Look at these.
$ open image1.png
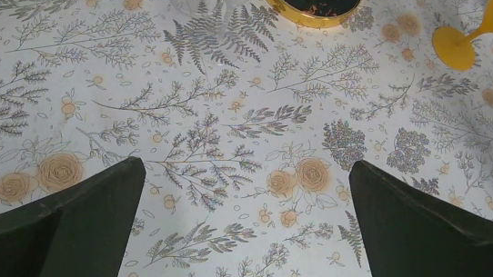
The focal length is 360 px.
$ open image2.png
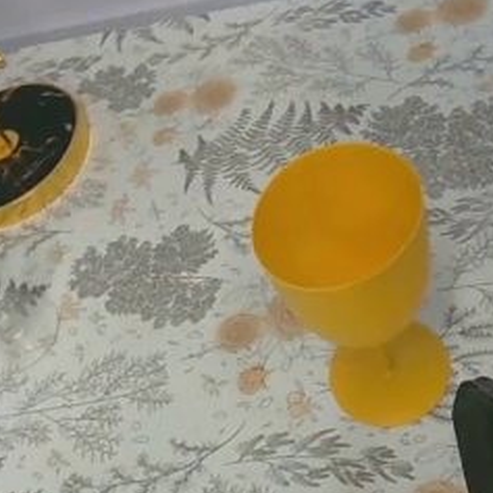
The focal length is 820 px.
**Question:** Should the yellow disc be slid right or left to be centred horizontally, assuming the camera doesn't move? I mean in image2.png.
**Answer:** left

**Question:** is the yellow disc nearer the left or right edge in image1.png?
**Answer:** right

